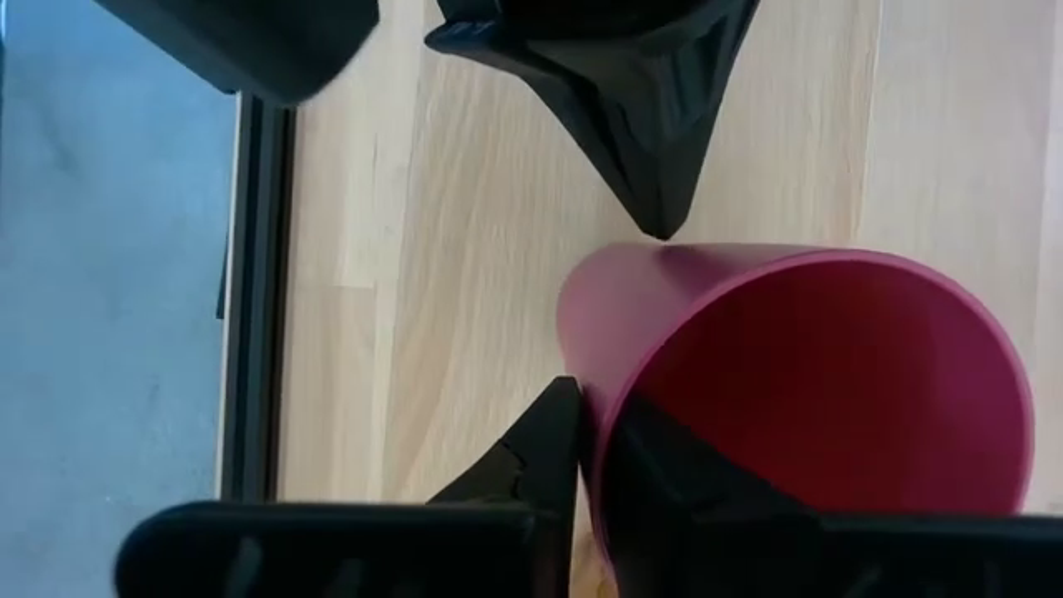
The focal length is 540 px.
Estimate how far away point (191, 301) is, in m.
1.125
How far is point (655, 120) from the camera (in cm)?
12.2
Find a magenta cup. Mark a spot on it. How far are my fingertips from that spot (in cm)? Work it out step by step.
Where the fingertips would meet: pixel (585, 399), depth ≈ 11.0 cm
Magenta cup: pixel (824, 357), depth ≈ 13.3 cm
Ahead = object depth - fingertip depth = 13.3 - 11.0 = 2.3 cm
Right of the fingertips ≈ 6.2 cm
Down from the fingertips ≈ -0.6 cm
Distance = √(ahead² + right² + down²) = √(2.3² + 6.2² + (-0.6)²) = 6.6 cm
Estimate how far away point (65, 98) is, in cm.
116.7
